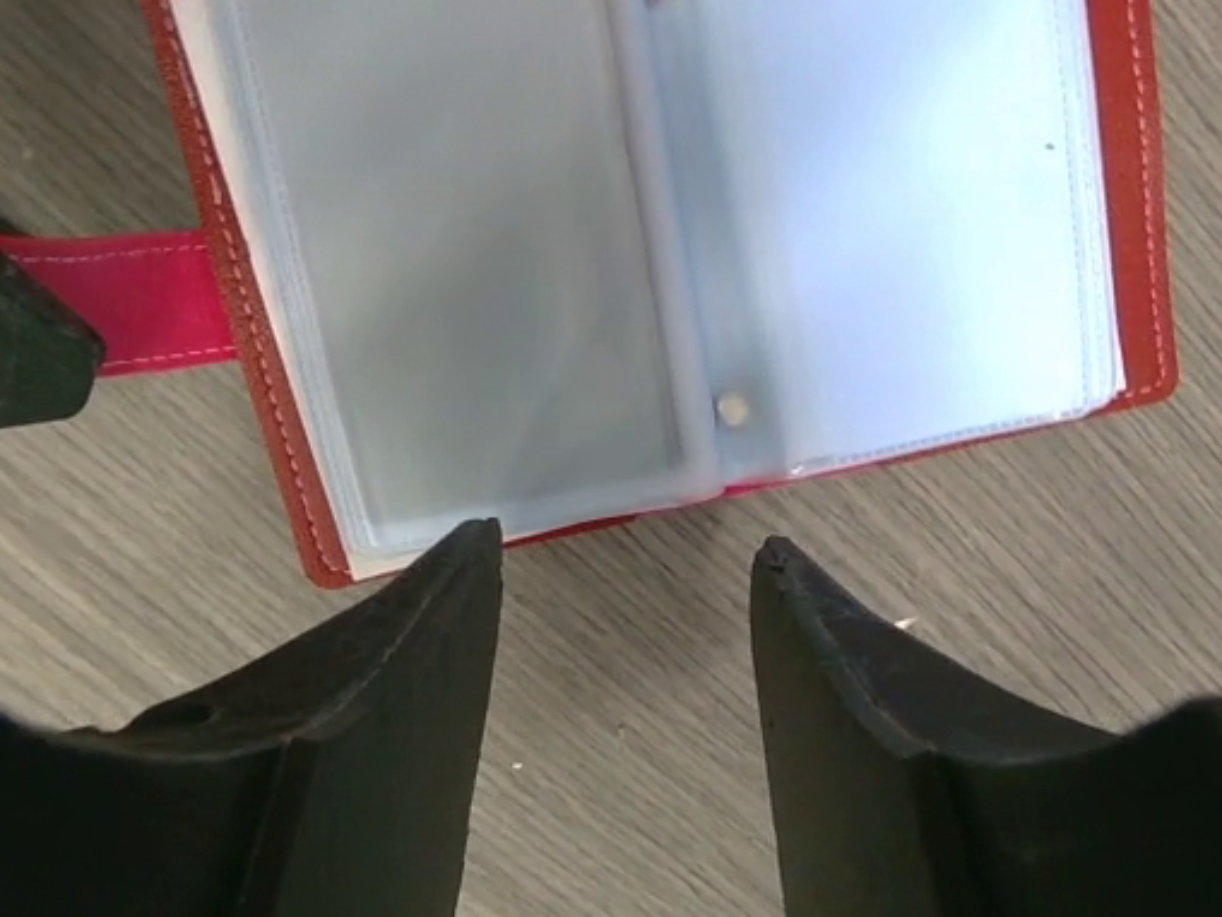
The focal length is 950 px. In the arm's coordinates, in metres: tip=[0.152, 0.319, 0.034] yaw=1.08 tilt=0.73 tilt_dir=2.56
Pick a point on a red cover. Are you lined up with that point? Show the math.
Red cover: at (1134, 102)
Going straight down, the gripper lands at: (615, 529)
Error right in the picture: about 0.078 m
Error up in the picture: about 0.070 m
Picture right, in the arm's axes = (cos(yaw), sin(yaw)) = (cos(1.08), sin(1.08)) = (0.471, 0.882)
Picture up, in the arm's axes = (-sin(yaw), cos(yaw)) = (-0.882, 0.471)
Move = error right * picture right + error up * picture up = 0.078 * (0.471, 0.882) + 0.070 * (-0.882, 0.471) = (-0.025, 0.102) m
New position = tip + move = (0.152, 0.319) + (-0.025, 0.102) = (0.127, 0.421) m
Length of the move = sqrt((-0.025)^2 + 0.102^2) = 0.105 m
Lined up (within 0.02 m)? 0.105 >= 0.02, so no
